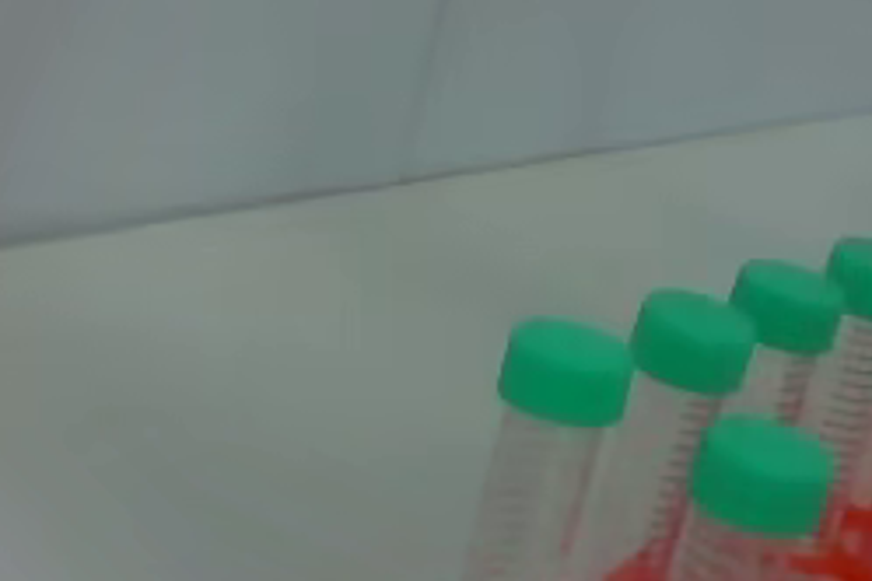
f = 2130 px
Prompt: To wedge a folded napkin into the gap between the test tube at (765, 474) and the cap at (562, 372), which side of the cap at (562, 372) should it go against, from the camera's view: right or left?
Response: Right

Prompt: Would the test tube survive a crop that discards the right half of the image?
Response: No

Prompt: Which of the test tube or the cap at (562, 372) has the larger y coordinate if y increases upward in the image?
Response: The cap

